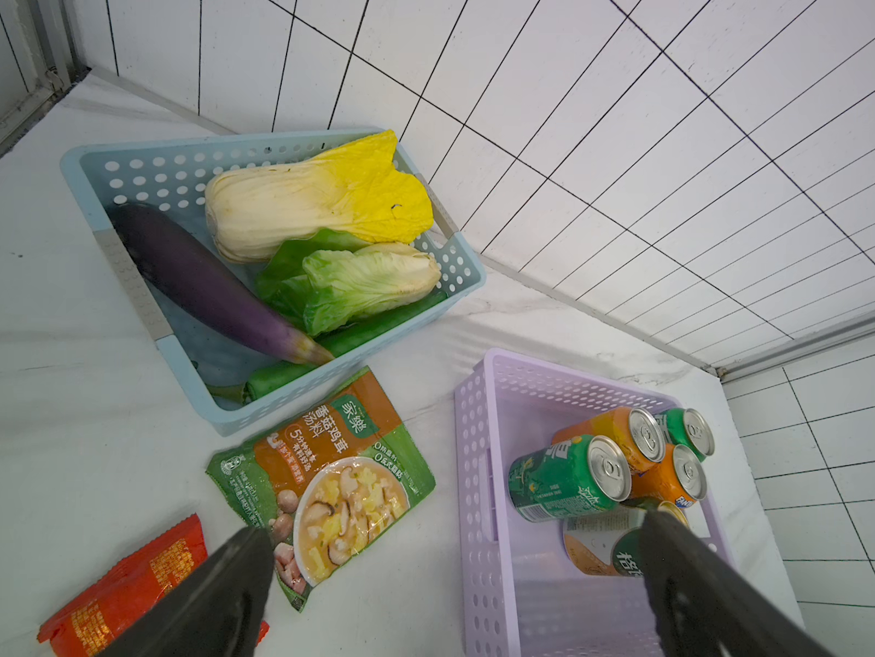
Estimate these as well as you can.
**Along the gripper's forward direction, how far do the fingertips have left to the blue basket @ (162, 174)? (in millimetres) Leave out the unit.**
253

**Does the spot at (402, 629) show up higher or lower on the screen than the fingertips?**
lower

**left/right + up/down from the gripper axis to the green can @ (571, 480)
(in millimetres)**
right: 122 and down: 175

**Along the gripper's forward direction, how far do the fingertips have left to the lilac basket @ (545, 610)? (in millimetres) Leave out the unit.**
152

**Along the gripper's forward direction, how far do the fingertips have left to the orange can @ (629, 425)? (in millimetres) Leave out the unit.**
236

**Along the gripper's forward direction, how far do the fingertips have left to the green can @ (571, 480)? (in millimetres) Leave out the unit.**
177

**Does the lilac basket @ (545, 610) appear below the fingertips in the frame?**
yes

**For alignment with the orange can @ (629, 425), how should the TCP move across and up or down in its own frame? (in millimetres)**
right: 201 and down: 167

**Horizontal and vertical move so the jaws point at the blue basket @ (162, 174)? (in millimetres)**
left: 218 and up: 59

